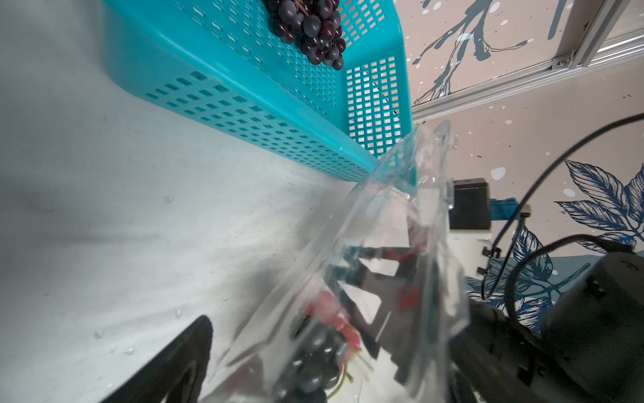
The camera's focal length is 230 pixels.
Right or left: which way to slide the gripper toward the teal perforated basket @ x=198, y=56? left
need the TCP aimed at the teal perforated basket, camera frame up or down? up
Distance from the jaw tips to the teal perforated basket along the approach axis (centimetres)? 1.5 cm
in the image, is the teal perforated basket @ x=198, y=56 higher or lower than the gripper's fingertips higher
